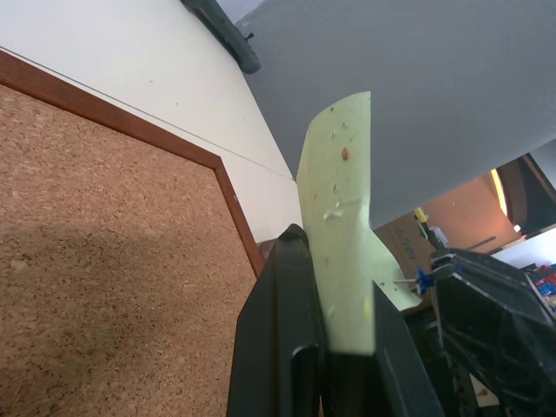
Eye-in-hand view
For this image, is the spot at pixel x=275, y=150 less than 320 millimetres away from the camera? (yes/no) -> no
The spot at pixel x=512, y=362 — depth? I need it in mm. Number only. -> 87
What's the z-distance of the green note at pixel x=340, y=218 from the camera? I need it in mm. Number only. -> 68
Which sits further from the lens, the spot at pixel x=512, y=72 or the spot at pixel x=466, y=337? -> spot at pixel x=512, y=72
Is the spot at pixel x=335, y=321 at a shallower depth than the spot at pixel x=43, y=241? (yes/no) -> yes
I'd like to know the distance between the green note at pixel x=340, y=218 and the spot at pixel x=147, y=370. I need it in mm. Number only. -> 109
